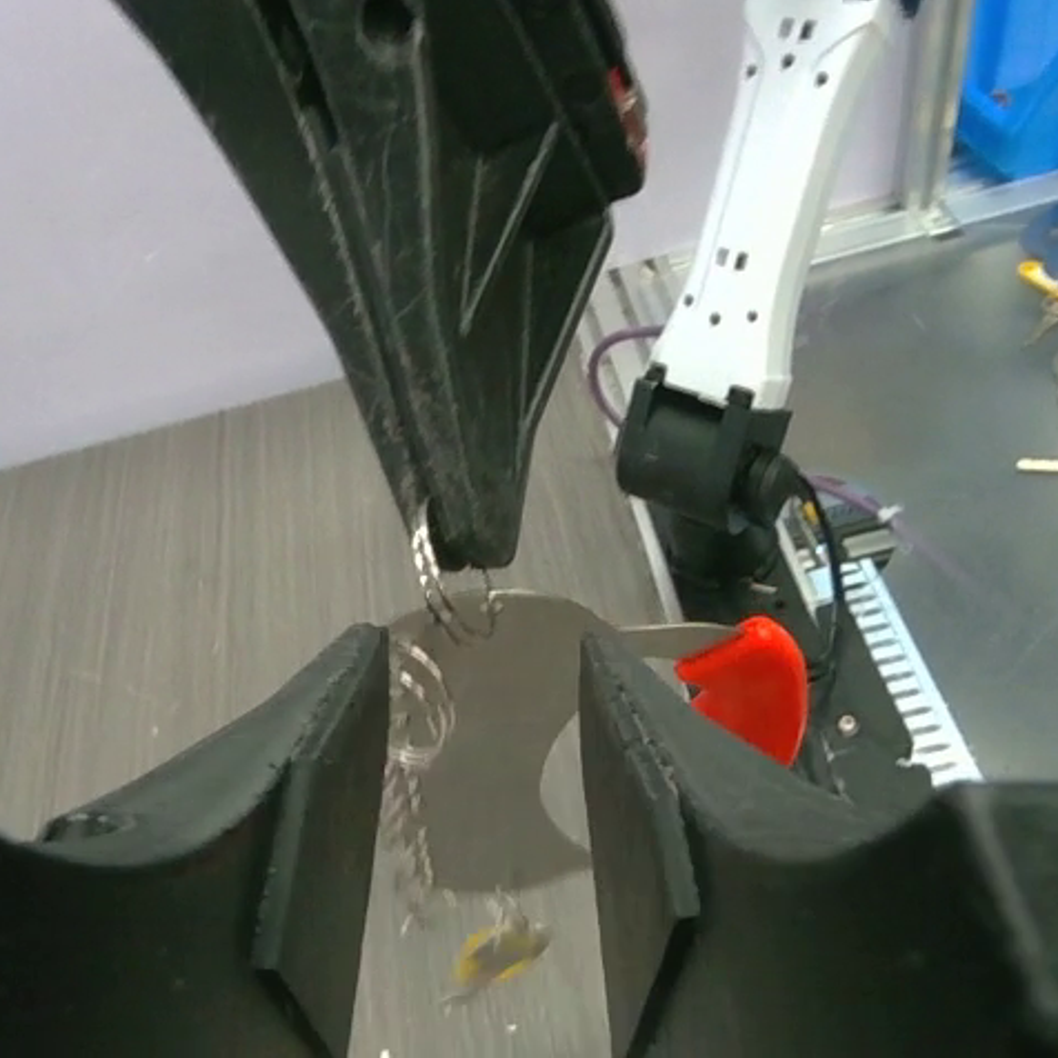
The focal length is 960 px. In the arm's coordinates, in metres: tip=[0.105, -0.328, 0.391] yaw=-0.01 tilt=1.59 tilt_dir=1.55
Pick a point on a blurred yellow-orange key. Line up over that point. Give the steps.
Blurred yellow-orange key: at (498, 952)
Spot straight below the gripper: below the image
Error right in the image ≈ -0.083 m
Error up in the image ≈ 0.068 m
Image right, in the arm's axes = (cos(yaw), sin(yaw)) = (cos(-0.01), sin(-0.01)) = (1.000, -0.010)
Image up, in the arm's axes = (-sin(yaw), cos(yaw)) = (0.010, 1.000)
Move = error right × image right + error up × image up = -0.083 × (1.000, -0.010) + 0.068 × (0.010, 1.000) = (-0.082, 0.069) m
Target = tip + move = (0.105, -0.328) + (-0.082, 0.069) = (0.023, -0.259) m
Distance to move = √((-0.082)² + 0.069²) = 0.107 m
Lined up already (within 0.02 m)? 0.107 ≥ 0.02, so no
